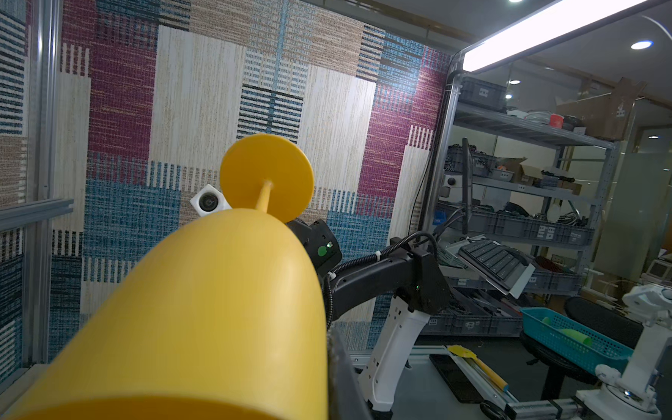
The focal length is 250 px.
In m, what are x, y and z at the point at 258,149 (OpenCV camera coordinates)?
(-0.048, -0.035, 0.155)

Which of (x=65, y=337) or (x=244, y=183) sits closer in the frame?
(x=244, y=183)

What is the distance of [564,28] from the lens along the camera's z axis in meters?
0.49

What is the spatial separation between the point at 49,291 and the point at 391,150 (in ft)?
3.20

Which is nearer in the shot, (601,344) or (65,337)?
(65,337)

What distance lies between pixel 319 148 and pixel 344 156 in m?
0.08

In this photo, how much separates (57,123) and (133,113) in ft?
0.54

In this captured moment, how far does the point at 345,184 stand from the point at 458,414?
66.0 centimetres

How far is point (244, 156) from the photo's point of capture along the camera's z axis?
6.10 inches

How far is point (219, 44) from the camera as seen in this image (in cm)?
59.9

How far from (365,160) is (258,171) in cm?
63.1

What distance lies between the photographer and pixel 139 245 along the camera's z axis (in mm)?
647

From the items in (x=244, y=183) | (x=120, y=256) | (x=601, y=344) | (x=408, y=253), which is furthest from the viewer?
(x=601, y=344)

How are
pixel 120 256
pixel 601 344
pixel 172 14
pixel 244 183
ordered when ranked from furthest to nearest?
1. pixel 601 344
2. pixel 120 256
3. pixel 172 14
4. pixel 244 183

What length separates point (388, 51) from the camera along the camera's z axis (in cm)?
71.8

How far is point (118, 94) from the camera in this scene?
570 millimetres

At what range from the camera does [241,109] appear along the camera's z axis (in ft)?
2.10

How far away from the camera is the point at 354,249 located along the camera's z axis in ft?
2.66

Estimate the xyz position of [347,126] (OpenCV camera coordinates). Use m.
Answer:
(0.028, -0.227, 0.725)

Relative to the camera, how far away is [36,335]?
606 mm

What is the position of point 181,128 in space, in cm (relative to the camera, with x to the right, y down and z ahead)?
(-39.2, -19.4, 61.6)

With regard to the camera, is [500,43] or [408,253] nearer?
[408,253]

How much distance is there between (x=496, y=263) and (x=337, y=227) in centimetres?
48.2
